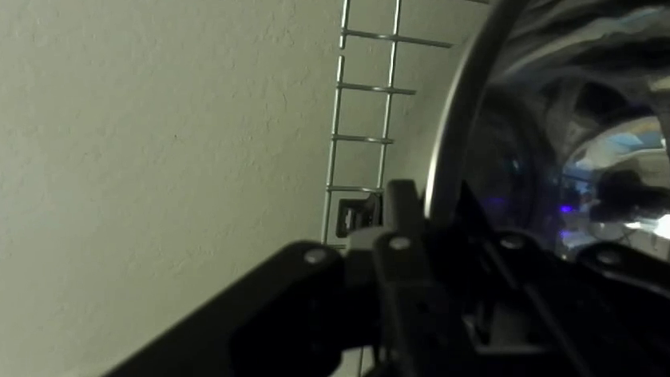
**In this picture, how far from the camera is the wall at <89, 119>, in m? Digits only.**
0.50

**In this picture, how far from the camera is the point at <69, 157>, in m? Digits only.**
0.50

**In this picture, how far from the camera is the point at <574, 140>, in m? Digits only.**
0.23

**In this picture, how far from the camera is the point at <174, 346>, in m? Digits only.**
0.10

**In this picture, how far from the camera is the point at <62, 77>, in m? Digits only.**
0.49

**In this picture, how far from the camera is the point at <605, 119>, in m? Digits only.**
0.23

